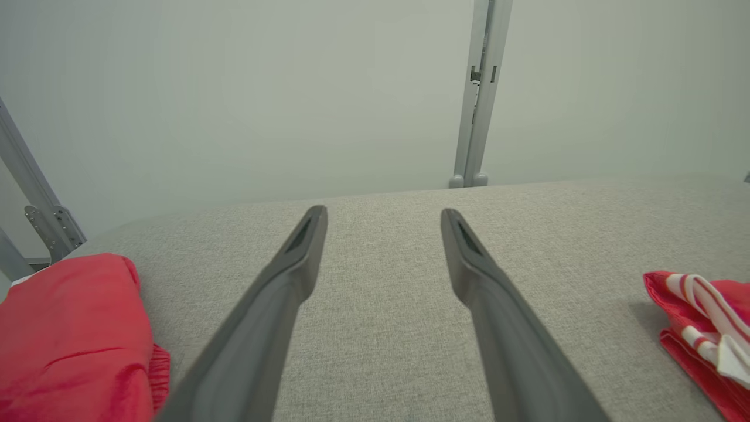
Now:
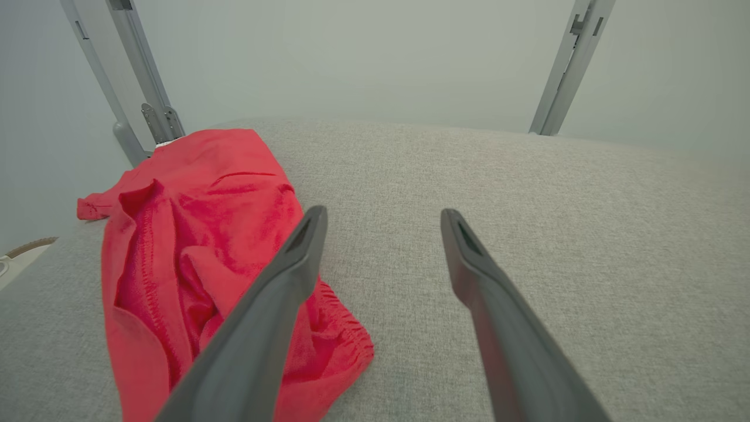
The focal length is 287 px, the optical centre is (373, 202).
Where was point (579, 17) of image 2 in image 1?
[475, 68]
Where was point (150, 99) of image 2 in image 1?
[34, 200]
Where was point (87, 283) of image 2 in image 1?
out of view
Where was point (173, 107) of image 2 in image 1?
[63, 206]
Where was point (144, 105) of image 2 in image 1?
[28, 208]
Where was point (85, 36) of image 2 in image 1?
out of view
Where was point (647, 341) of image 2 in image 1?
out of view
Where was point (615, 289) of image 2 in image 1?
hidden
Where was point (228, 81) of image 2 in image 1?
[126, 169]
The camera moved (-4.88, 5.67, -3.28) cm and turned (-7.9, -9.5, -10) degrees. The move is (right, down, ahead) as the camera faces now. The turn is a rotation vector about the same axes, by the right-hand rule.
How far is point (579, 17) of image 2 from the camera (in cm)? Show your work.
Same point in image 1: (475, 68)
Lens distortion: too large to triangulate
Estimated depth ≈ 53.8 cm
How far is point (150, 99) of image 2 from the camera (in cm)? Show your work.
Same point in image 1: (34, 200)
Lens distortion: too large to triangulate
Estimated depth ≈ 73.6 cm
